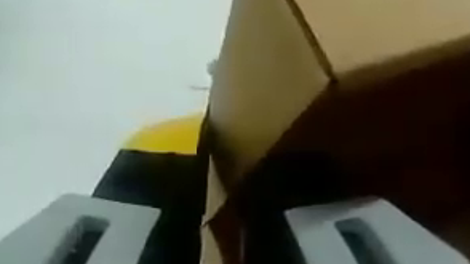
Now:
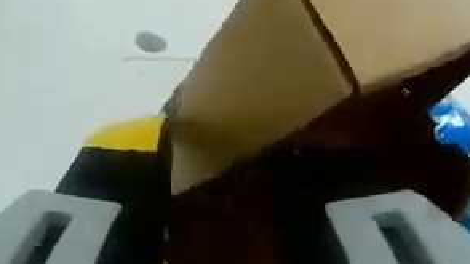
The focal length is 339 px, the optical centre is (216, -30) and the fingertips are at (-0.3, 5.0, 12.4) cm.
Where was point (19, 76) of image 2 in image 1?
[80, 114]
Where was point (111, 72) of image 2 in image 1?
[170, 93]
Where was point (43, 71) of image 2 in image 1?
[105, 106]
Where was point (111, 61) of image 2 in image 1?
[173, 84]
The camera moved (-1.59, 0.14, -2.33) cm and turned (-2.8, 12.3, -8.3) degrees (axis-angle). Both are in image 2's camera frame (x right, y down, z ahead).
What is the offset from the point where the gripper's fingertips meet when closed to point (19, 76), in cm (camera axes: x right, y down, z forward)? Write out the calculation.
Match in image 1: (80, 114)
Lens distortion: too large to triangulate
Depth ≈ 28.8 cm
Right of the camera ≈ -19.8 cm
Down from the camera ≈ 10.6 cm
From the fingertips = (right, down, depth) - fingertips = (-19.8, 10.6, 28.8) - (-0.3, 5.0, 12.4) = (-19.5, 5.6, 16.4) cm
Would the fingertips close on that exact spot? no
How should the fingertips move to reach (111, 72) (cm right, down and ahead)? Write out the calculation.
Match in image 1: (170, 93)
Lens distortion: too large to triangulate
Depth ≈ 34.4 cm
Right of the camera ≈ -11.4 cm
Down from the camera ≈ 11.1 cm
From the fingertips = (right, down, depth) - fingertips = (-11.4, 11.1, 34.4) - (-0.3, 5.0, 12.4) = (-11.1, 6.1, 22.0) cm
Would the fingertips close on that exact spot? no
